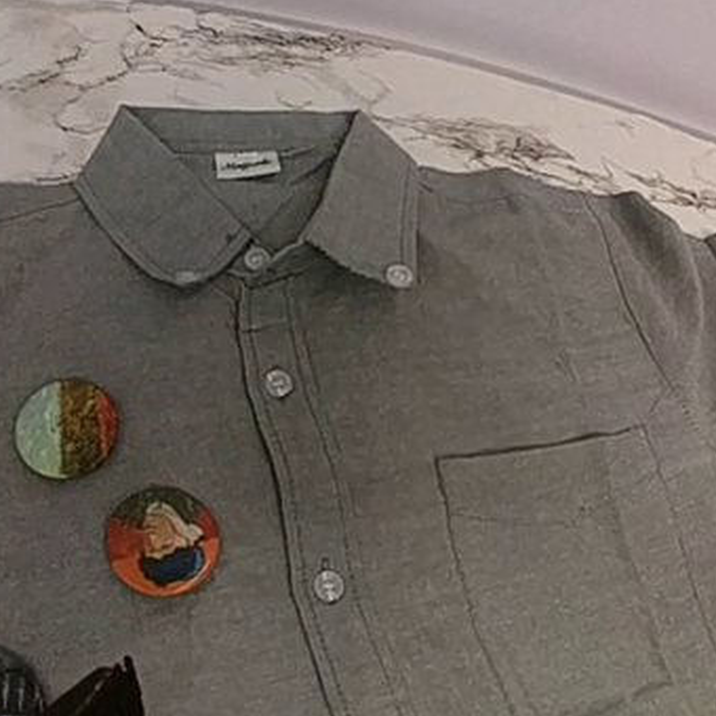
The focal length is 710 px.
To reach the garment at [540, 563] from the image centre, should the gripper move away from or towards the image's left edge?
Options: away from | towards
away from
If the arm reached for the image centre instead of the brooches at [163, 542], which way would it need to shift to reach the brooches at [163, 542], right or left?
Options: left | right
left
